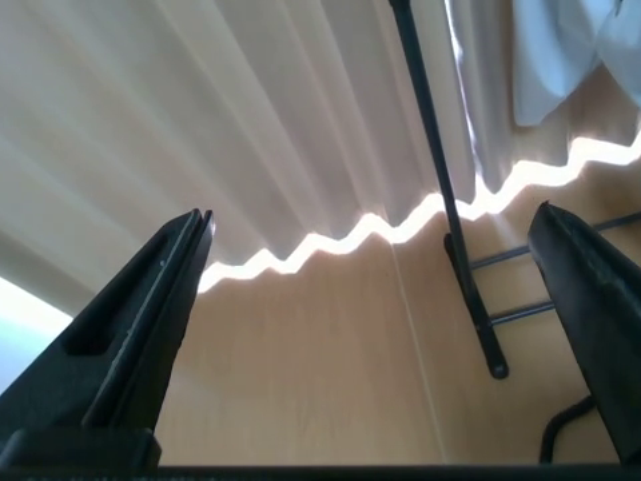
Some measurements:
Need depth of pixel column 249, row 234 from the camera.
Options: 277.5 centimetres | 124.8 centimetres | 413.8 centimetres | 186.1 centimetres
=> 124.8 centimetres
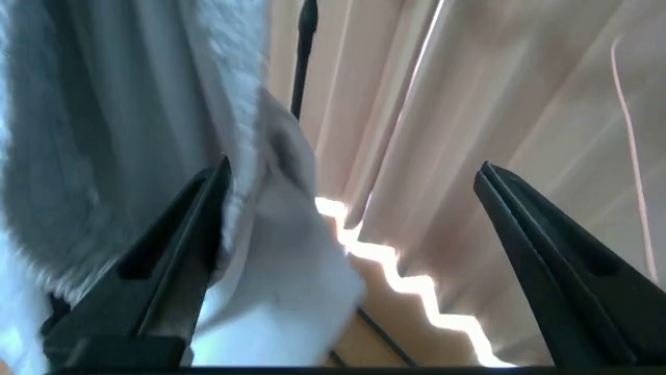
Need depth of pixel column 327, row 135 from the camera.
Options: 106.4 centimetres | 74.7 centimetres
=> 106.4 centimetres
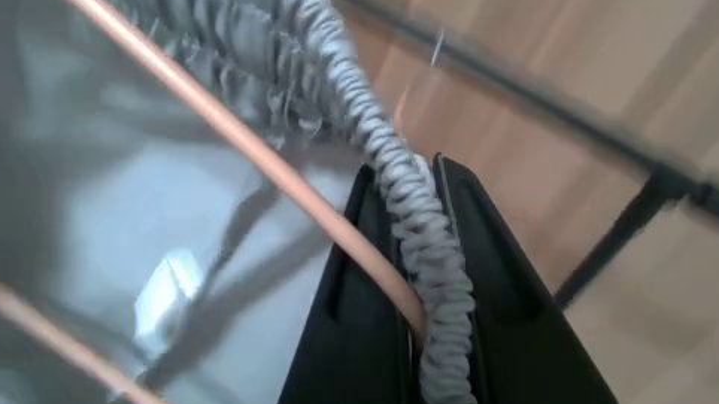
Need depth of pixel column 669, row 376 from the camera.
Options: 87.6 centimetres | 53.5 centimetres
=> 87.6 centimetres
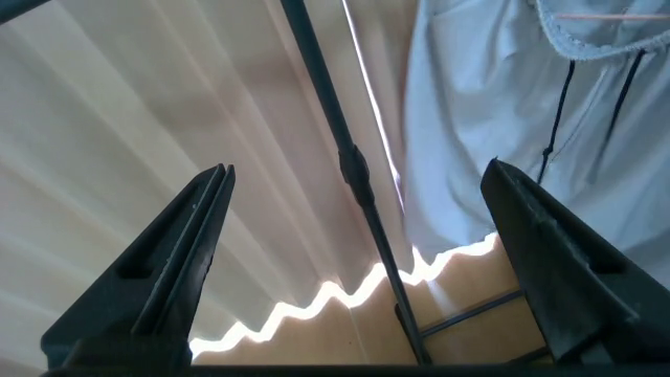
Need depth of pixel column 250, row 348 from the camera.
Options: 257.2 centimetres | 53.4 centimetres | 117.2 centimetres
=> 117.2 centimetres
